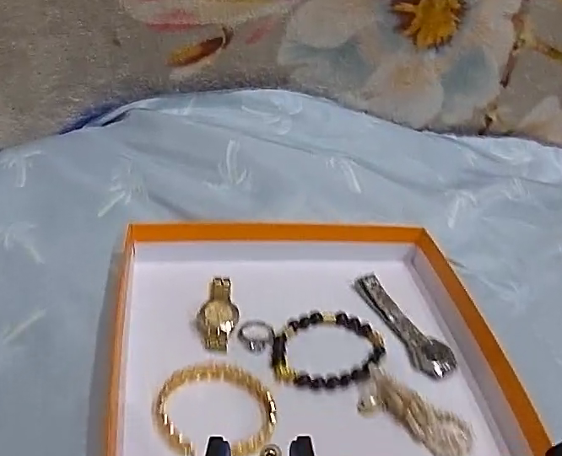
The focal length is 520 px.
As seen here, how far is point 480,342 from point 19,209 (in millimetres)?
327

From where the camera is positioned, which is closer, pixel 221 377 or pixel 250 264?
pixel 221 377

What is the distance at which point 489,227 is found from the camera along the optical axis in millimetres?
399

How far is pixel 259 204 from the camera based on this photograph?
37.6 centimetres

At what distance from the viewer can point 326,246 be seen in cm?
35.7

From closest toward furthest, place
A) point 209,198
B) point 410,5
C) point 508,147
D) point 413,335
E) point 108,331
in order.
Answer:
1. point 108,331
2. point 413,335
3. point 209,198
4. point 410,5
5. point 508,147

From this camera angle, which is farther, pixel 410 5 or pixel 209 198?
pixel 410 5

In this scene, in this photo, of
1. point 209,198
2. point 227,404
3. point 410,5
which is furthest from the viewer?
point 410,5

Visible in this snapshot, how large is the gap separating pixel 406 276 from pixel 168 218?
174mm

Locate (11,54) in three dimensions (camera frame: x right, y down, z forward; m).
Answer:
(-0.220, -0.154, 0.376)

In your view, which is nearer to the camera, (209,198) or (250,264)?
(250,264)

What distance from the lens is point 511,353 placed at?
30.9 centimetres

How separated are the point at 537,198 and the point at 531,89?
12.8cm

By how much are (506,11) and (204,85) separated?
0.928ft

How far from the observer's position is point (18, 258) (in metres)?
0.311

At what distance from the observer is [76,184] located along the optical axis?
1.241ft

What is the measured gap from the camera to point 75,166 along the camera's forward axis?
39.2 centimetres

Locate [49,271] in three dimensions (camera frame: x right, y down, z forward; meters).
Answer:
(-0.148, 0.024, 0.308)

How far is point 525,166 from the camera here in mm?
505

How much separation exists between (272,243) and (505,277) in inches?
7.16

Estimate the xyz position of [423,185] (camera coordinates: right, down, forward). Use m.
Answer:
(0.116, -0.038, 0.417)

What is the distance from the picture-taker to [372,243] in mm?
361

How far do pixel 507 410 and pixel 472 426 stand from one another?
0.021 metres
